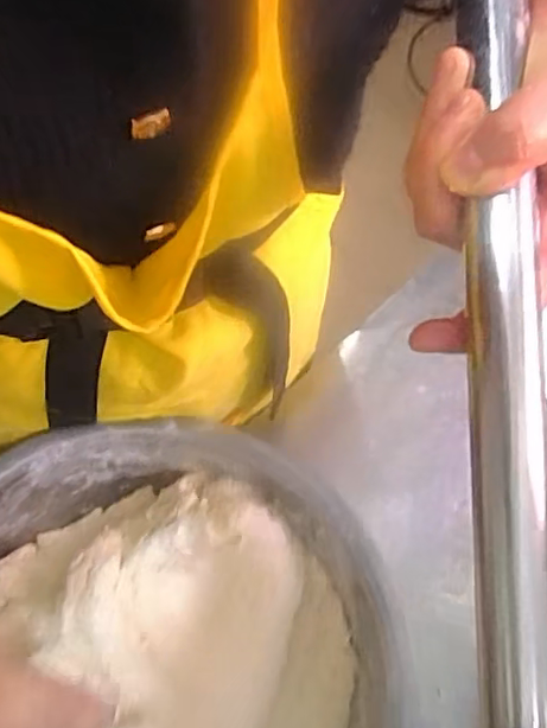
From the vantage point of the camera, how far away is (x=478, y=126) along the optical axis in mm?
257

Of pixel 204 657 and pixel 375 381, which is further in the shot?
pixel 375 381

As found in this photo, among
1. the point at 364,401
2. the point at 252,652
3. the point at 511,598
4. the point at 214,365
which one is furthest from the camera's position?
the point at 364,401

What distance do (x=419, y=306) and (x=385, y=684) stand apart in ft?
1.161

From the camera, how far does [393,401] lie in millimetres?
640

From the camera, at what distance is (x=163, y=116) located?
24.8 centimetres

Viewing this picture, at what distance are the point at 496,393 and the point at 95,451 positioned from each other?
32.5cm

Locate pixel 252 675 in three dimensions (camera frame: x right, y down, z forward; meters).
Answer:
(-0.015, 0.211, 0.463)

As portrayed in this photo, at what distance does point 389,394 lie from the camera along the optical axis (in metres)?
0.643

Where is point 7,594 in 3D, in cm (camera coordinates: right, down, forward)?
(-19.2, 16.8, 48.1)

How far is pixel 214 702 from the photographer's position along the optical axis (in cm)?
43.4

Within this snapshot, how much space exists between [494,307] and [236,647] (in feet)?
1.023

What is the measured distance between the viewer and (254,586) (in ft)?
1.611

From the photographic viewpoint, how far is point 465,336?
0.873 feet

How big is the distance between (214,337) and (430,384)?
0.298m

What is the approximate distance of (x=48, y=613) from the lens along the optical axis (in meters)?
0.498

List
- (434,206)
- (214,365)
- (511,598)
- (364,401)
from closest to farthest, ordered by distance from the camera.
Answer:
1. (511,598)
2. (434,206)
3. (214,365)
4. (364,401)

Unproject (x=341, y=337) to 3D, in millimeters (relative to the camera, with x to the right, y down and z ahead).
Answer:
(60, -22, 669)

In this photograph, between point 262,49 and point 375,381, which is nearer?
point 262,49

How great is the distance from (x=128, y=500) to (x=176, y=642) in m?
0.125

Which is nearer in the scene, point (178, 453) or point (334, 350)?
point (178, 453)

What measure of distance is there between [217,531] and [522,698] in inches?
10.72

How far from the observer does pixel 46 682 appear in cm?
34.9
